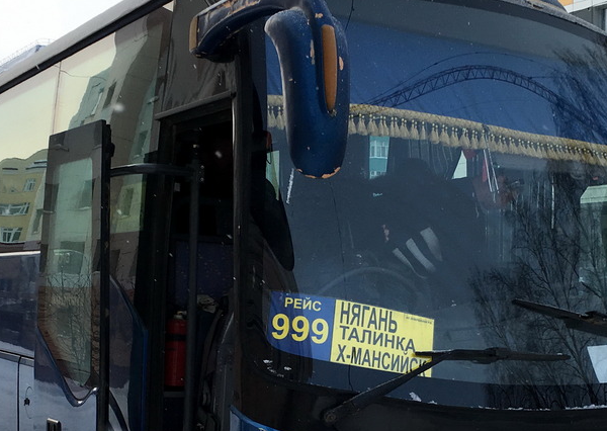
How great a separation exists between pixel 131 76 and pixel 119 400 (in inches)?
59.1

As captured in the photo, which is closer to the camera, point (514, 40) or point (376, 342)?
point (376, 342)

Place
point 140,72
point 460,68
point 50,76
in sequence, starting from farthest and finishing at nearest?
point 50,76, point 140,72, point 460,68

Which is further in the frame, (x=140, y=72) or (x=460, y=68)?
(x=140, y=72)

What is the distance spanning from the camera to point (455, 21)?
4.02 meters

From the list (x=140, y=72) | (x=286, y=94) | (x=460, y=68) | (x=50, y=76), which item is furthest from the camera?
(x=50, y=76)

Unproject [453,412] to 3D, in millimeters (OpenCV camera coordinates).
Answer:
(517, 677, 3391)

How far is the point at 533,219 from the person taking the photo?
3.76m

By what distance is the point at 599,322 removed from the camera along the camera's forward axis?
12.1ft

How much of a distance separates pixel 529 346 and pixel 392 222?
0.67 meters

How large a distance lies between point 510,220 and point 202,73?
1349 millimetres

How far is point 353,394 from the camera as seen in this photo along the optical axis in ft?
11.1

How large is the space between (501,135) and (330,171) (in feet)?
3.50

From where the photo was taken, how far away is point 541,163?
386 cm

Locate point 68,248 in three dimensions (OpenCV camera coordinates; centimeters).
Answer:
(-107, 15, 463)

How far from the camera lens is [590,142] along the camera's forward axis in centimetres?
403

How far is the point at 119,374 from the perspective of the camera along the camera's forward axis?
4315 millimetres

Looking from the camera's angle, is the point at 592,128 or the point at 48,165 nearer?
the point at 592,128

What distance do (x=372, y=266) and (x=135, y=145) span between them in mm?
1460

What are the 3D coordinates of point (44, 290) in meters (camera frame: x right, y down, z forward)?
(-1.27, 0.37, 4.96)

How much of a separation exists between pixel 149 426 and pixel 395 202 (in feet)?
4.76

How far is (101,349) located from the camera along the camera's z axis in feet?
13.6

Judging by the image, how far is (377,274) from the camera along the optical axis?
3.54 m
